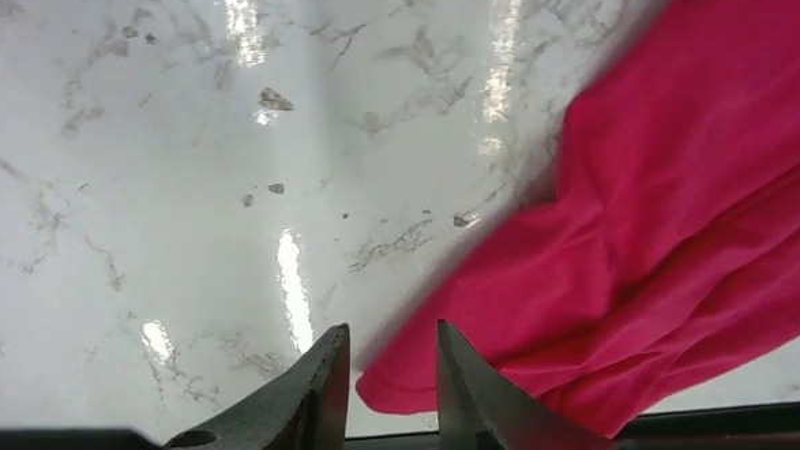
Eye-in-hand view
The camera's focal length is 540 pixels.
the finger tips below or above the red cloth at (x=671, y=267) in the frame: Below
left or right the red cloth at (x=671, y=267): Right
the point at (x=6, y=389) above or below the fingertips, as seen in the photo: Below
